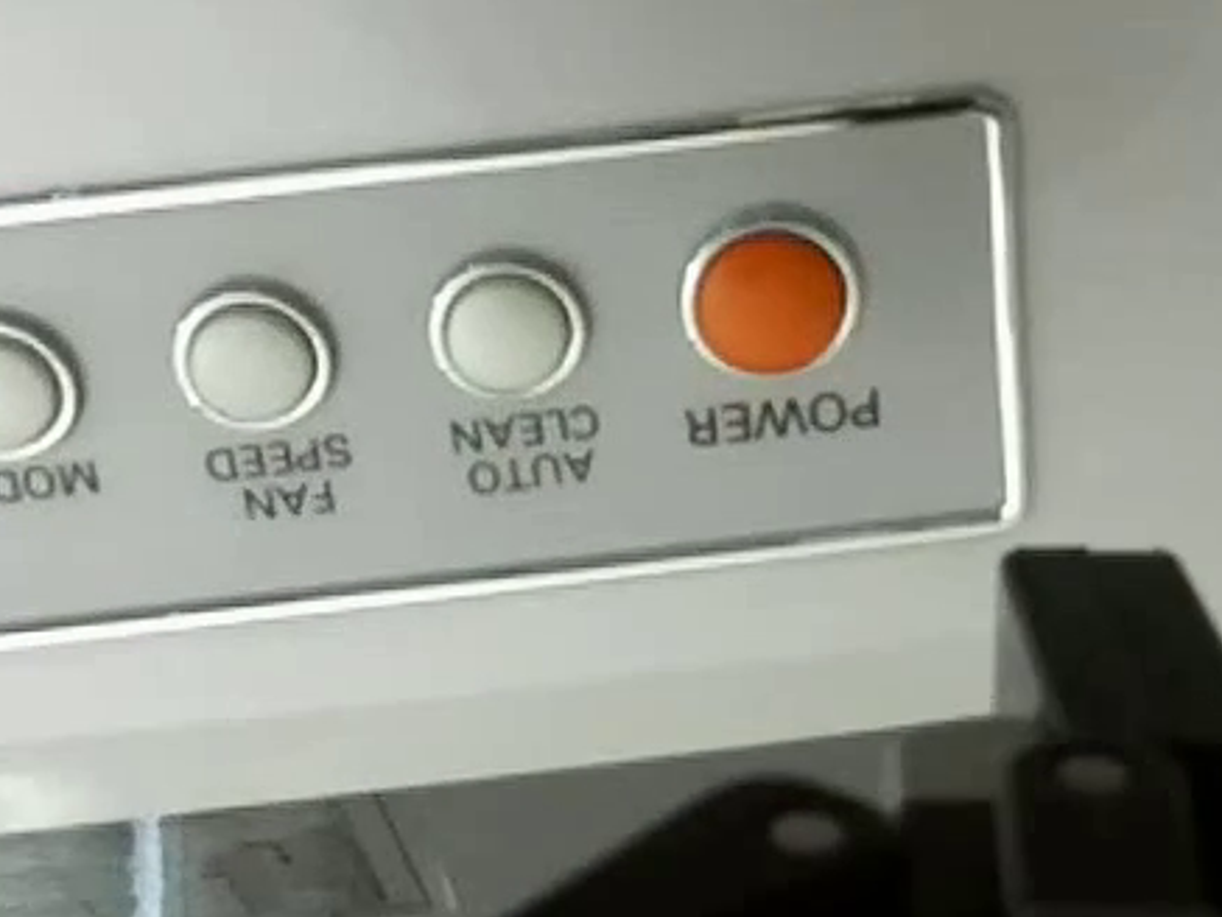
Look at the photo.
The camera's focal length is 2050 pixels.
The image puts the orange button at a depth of 20 cm.
